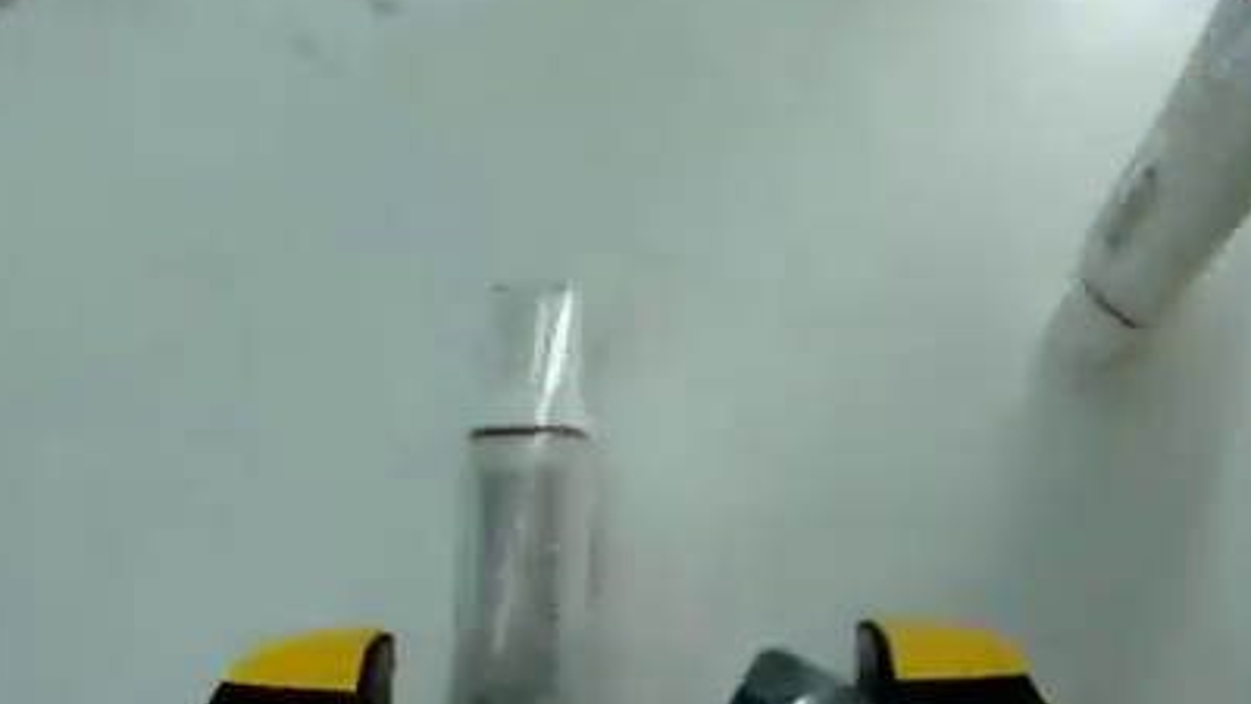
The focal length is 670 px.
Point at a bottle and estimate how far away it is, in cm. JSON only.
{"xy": [526, 627], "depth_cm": 12.0}
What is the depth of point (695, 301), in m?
0.192
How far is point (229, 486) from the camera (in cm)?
16.8
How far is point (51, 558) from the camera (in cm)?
15.4
